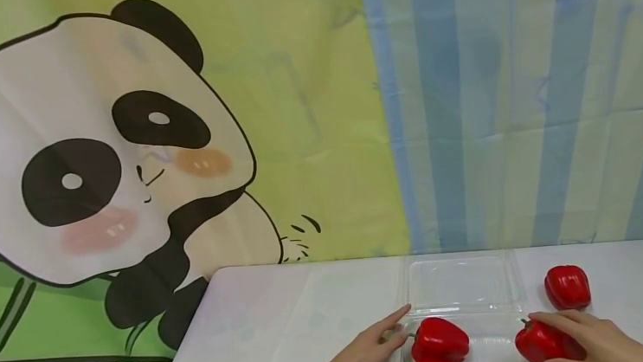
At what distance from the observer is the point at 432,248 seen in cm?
82.4

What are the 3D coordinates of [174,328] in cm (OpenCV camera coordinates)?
(-27.0, 30.8, 83.8)

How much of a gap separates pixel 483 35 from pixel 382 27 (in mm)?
135

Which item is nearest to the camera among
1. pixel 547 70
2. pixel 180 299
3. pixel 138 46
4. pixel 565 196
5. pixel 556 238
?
pixel 547 70

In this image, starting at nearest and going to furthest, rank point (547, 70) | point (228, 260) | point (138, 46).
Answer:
1. point (547, 70)
2. point (138, 46)
3. point (228, 260)

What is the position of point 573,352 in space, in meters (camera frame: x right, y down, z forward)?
(0.320, 0.245, 0.476)

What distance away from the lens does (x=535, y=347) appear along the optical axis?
20.34 inches

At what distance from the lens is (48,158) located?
62.7 cm

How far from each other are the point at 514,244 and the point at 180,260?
660mm

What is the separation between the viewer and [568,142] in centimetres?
61.2

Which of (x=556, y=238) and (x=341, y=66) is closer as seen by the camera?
(x=341, y=66)

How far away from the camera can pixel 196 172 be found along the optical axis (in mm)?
779

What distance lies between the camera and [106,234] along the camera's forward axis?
68.3cm

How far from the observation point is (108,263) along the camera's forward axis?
0.698m

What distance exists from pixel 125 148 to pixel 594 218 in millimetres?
840

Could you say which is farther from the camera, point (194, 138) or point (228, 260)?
point (228, 260)

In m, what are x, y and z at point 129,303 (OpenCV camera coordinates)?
(-0.312, 0.226, 0.752)

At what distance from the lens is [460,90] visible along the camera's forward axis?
562 mm

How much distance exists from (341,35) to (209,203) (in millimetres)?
450

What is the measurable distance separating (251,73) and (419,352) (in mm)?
544

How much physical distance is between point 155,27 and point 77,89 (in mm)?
136

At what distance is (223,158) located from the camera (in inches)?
29.24

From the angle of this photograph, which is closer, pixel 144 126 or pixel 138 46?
pixel 138 46
